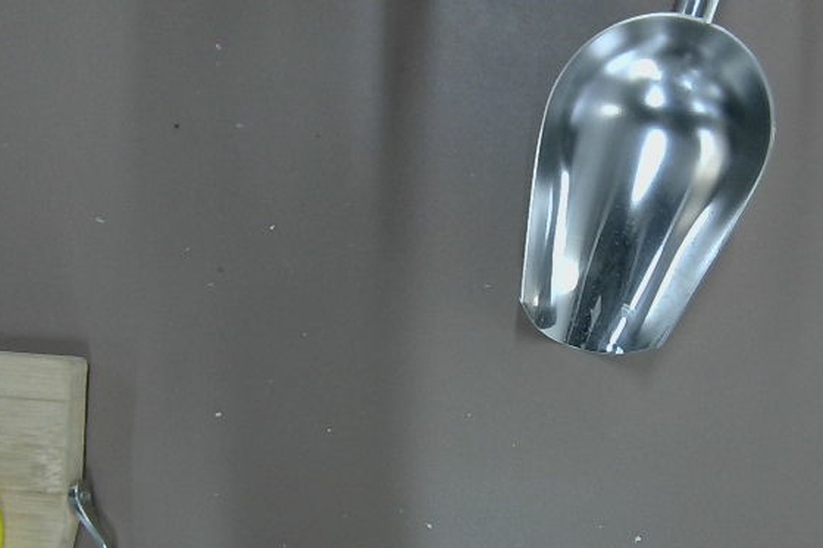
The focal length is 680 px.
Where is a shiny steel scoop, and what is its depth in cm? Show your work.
Pixel: (657, 128)
Opposite edges: (538, 147), (747, 199)
Size in pixels = sqrt((747 - 538)^2 + (199 - 147)^2) = 215 px
Real size: about 9.3 cm
Distance = focal length * real size / size in pixels = 680 * 9.3 / 215 = 29.4 cm
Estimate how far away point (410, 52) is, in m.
0.328
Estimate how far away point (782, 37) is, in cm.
32.4
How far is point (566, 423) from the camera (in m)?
0.332
